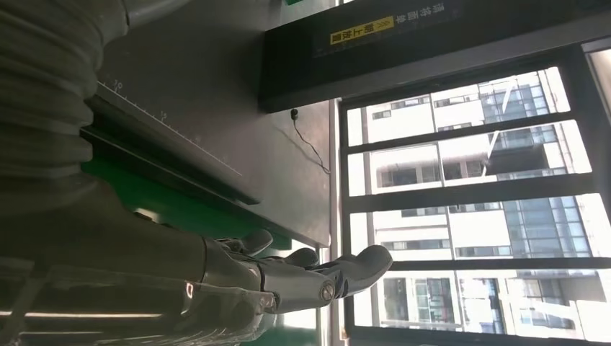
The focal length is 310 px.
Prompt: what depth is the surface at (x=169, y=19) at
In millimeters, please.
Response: roughly 328 millimeters

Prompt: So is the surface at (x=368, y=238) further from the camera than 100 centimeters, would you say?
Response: yep

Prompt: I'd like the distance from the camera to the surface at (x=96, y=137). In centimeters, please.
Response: roughly 28.9 centimeters

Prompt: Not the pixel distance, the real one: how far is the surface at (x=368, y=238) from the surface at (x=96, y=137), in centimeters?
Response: roughly 260.5 centimeters

